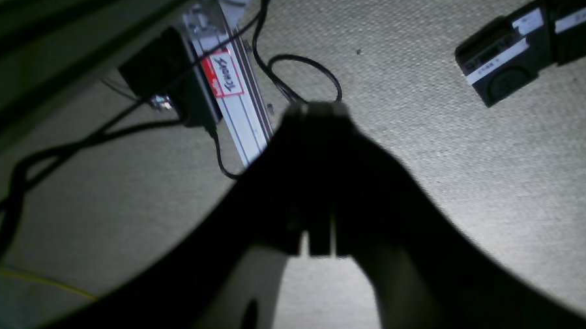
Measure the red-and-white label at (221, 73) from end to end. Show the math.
Physical span ≈ 7.4 cm
Edges: (215, 53), (229, 96)
Span in the image = √((229 - 215)² + (96 - 53)²) = 45 px
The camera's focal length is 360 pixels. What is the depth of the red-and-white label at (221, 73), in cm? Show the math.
Distance = focal length · physical span / span in the image = 360 · 7.4 / 45 = 59.2 cm
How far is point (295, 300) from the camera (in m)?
1.024
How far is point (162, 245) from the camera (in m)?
0.948
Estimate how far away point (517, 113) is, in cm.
68.1
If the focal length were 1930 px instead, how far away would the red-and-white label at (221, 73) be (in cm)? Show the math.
Distance = focal length · physical span / span in the image = 1930 · 7.4 / 45 = 317.4 cm
